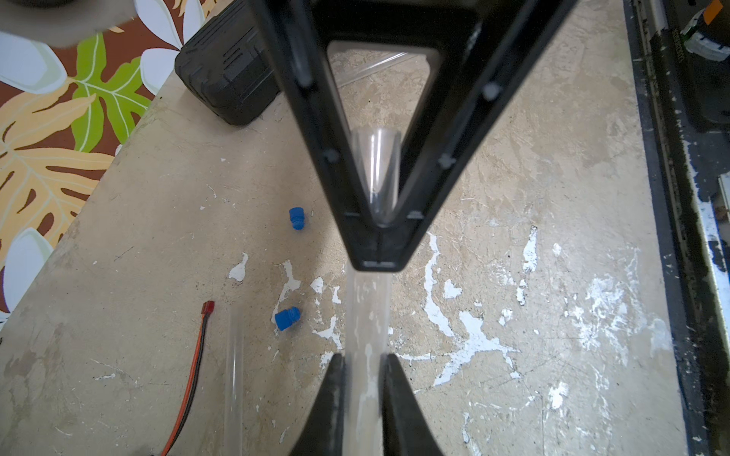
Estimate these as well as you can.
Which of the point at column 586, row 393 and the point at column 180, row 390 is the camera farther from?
The point at column 180, row 390

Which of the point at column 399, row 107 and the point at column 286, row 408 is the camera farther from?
The point at column 399, row 107

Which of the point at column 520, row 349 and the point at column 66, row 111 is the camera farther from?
The point at column 66, row 111

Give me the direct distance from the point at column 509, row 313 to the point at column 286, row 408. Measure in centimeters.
Around 20.5 cm

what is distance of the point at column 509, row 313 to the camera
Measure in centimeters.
Around 21.2 cm

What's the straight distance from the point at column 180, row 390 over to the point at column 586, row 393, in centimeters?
Around 34.8 cm

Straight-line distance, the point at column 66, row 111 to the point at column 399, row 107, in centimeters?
Around 49.2 cm

